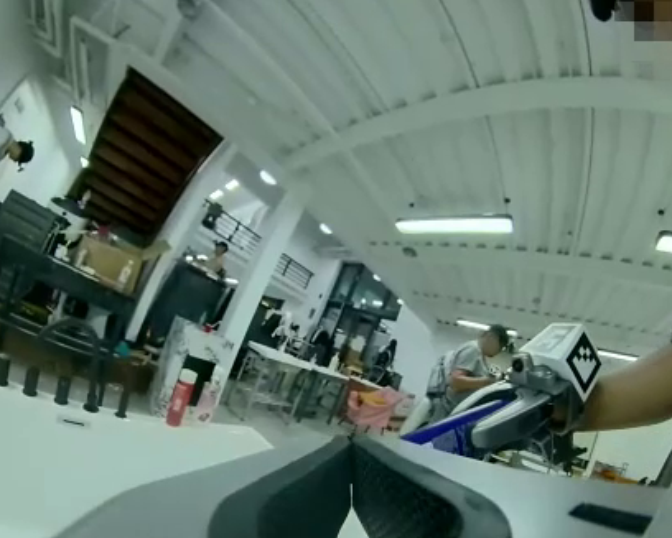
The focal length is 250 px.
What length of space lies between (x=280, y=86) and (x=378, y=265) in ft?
9.884

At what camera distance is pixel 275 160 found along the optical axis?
2.723m

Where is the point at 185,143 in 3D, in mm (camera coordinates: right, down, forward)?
(-1723, -1503, 2584)

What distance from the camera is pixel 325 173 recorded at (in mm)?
2914

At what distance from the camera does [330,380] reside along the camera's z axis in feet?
11.080

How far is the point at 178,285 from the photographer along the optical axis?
2.237 m

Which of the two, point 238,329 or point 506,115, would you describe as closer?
point 506,115

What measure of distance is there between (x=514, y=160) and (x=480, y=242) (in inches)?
52.18

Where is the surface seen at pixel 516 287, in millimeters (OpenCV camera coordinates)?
(2738, 191, 3295)

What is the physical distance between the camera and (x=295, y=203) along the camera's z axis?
115.56 inches

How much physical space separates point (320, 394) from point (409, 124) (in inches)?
134.05

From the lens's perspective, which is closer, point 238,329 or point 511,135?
point 511,135

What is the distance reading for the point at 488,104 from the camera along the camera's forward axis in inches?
52.06

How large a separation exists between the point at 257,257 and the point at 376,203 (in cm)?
153.9

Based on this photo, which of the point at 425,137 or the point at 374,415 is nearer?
the point at 425,137

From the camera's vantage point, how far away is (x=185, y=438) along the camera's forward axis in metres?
0.672

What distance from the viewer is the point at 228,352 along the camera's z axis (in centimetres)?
192.5
